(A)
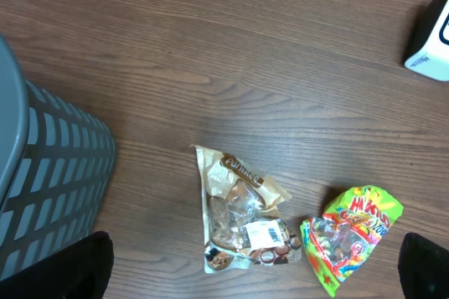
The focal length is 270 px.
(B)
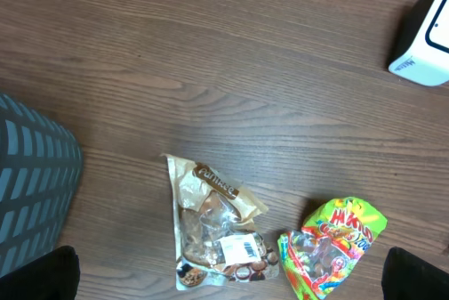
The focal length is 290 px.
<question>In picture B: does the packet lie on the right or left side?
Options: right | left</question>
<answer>right</answer>
